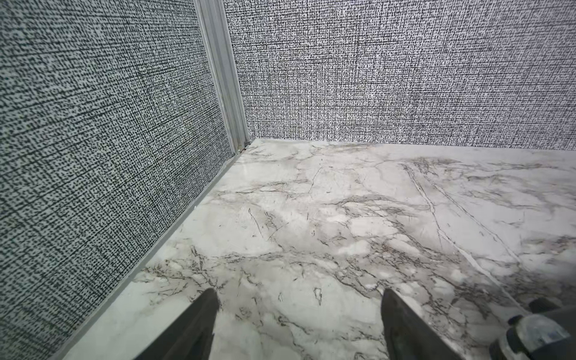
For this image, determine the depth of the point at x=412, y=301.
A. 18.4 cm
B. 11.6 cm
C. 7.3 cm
A
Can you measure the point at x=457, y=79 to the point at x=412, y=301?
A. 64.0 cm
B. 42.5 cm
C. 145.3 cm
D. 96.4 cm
B
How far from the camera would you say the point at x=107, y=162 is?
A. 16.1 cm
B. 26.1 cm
B
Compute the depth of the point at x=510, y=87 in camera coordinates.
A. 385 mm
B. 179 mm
A
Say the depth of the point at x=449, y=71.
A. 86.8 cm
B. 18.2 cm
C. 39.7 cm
C
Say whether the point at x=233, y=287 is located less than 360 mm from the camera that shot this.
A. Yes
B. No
A
